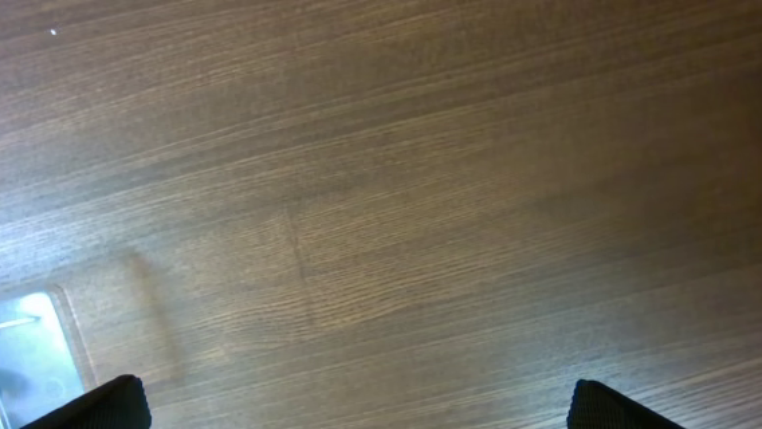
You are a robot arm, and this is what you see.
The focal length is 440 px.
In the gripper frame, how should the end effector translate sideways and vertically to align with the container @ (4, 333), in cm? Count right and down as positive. [-28.1, 13.6]
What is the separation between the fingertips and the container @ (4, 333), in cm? 37.3
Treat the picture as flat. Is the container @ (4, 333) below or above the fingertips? above
